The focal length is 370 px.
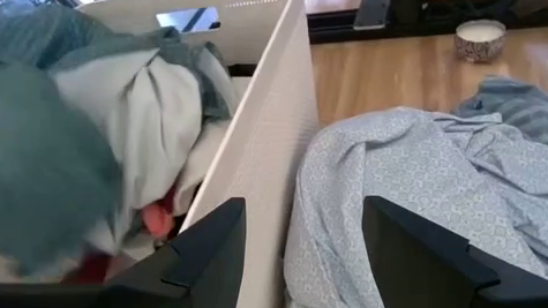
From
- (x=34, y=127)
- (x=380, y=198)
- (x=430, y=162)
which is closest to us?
(x=380, y=198)

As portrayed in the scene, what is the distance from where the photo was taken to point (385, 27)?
25.08 inches

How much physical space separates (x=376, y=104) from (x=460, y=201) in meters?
0.287

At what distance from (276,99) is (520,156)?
216 mm

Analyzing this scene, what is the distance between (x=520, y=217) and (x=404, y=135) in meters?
0.117

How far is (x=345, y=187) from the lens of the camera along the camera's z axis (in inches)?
12.82

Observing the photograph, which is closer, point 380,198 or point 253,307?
point 380,198

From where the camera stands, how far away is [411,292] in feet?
0.256

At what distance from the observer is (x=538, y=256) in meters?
0.261

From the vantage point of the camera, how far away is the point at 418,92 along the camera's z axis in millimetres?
538

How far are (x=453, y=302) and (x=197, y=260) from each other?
0.147ft

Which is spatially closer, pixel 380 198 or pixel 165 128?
pixel 380 198

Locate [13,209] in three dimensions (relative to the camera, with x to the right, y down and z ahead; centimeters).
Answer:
(-18.6, 3.9, 25.9)

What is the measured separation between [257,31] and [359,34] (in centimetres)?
30.3

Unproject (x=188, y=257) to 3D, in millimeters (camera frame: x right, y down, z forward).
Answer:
(-16, 19, 69)

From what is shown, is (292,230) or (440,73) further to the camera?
(440,73)

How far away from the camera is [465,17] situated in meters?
0.597

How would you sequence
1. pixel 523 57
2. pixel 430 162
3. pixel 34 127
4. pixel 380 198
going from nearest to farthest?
pixel 380 198
pixel 34 127
pixel 430 162
pixel 523 57

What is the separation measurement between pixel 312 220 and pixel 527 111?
0.259 metres

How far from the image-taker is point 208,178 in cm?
20.0

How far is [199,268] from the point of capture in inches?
2.54

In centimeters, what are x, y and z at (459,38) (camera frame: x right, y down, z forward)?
(27.0, -16.8, 54.8)

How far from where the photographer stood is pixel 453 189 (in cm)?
29.2
